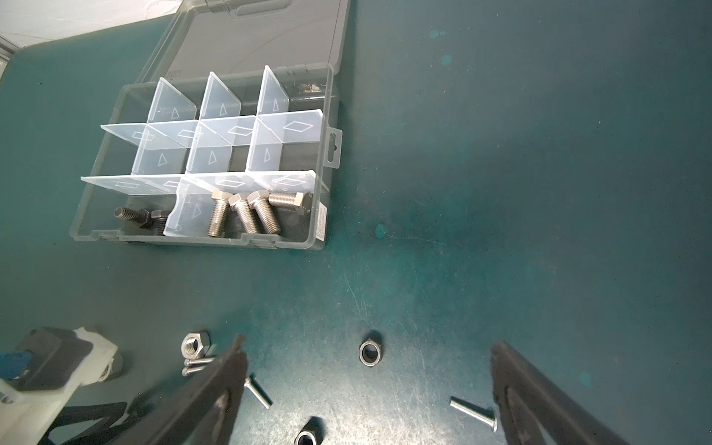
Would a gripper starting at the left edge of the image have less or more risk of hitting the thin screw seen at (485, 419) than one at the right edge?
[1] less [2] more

1

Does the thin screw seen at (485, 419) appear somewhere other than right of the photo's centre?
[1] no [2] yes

1

